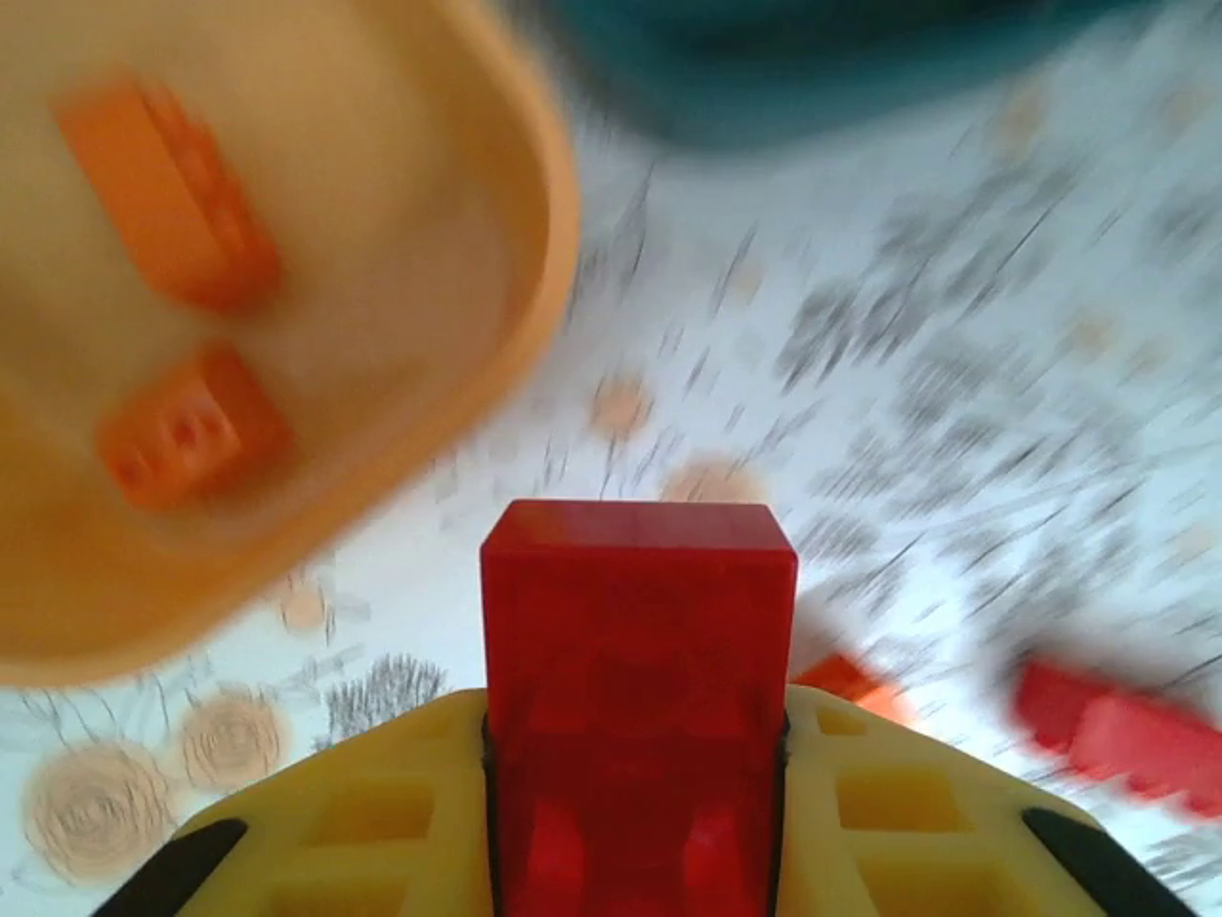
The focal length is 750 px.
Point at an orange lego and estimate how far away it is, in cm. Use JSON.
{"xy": [193, 237], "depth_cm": 16.8}
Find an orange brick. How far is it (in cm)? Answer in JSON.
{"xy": [837, 677], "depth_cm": 20.3}
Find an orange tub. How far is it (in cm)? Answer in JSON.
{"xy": [388, 132], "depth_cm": 19.9}
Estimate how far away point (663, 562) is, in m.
0.073
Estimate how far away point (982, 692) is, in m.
0.210
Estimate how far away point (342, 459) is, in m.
0.201
